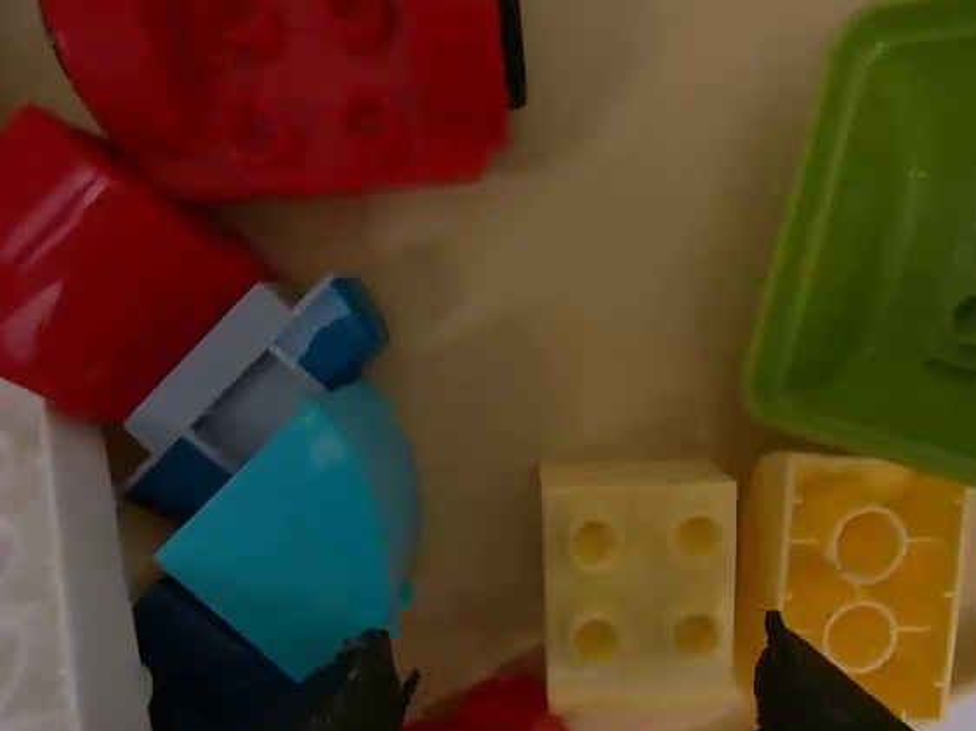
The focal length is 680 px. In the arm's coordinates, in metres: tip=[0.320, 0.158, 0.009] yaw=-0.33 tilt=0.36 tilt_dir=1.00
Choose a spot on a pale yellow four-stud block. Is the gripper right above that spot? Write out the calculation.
Pale yellow four-stud block: at (638, 582)
Spot straight below the gripper: (563, 617)
Gap right in the picture ~ 0.013 m
Gap up in the picture ~ 0.005 m
Picture right, in the arm's axes = (cos(yaw), sin(yaw)) = (cos(-0.33), sin(-0.33)) = (0.946, -0.324)
Picture up, in the arm's axes = (-sin(yaw), cos(yaw)) = (0.324, 0.946)
Move = gap right * picture right + gap up * picture up = 0.013 * (0.946, -0.324) + 0.005 * (0.324, 0.946) = (0.014, 0.001) m
New position = tip + move = (0.320, 0.158) + (0.014, 0.001) = (0.334, 0.159) m
Distance to move = sqrt(0.014**2 + 0.001**2) = 0.014 m
Lined up (within 0.02 m)? 0.014 < 0.02, so yes
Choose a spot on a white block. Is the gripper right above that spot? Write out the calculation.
White block: at (61, 608)
Spot straight below the gripper: (563, 617)
Gap right in the picture ~ -0.067 m
Gap up in the picture ~ 0.012 m
Picture right, in the arm's axes = (cos(yaw), sin(yaw)) = (cos(-0.33), sin(-0.33)) = (0.946, -0.324)
Picture up, in the arm's axes = (-sin(yaw), cos(yaw)) = (0.324, 0.946)
Move = gap right * picture right + gap up * picture up = -0.067 * (0.946, -0.324) + 0.012 * (0.324, 0.946) = (-0.059, 0.033) m
New position = tip + move = (0.320, 0.158) + (-0.059, 0.033) = (0.261, 0.191) m
Distance to move = sqrt((-0.059)**2 + 0.033**2) = 0.068 m
Lined up (within 0.02 m)? 0.068 >= 0.02, so no
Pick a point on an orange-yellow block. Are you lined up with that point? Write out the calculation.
Orange-yellow block: at (863, 582)
Spot straight below the gripper: (563, 617)
Gap right in the picture ~ 0.051 m
Gap up in the picture ~ 0.005 m
Picture right, in the arm's axes = (cos(yaw), sin(yaw)) = (cos(-0.33), sin(-0.33)) = (0.946, -0.324)
Picture up, in the arm's axes = (-sin(yaw), cos(yaw)) = (0.324, 0.946)
Move = gap right * picture right + gap up * picture up = 0.051 * (0.946, -0.324) + 0.005 * (0.324, 0.946) = (0.050, -0.012) m
New position = tip + move = (0.320, 0.158) + (0.050, -0.012) = (0.370, 0.146) m
Distance to move = sqrt(0.050**2 + (-0.012)**2) = 0.051 m
Lined up (within 0.02 m)? 0.051 >= 0.02, so no
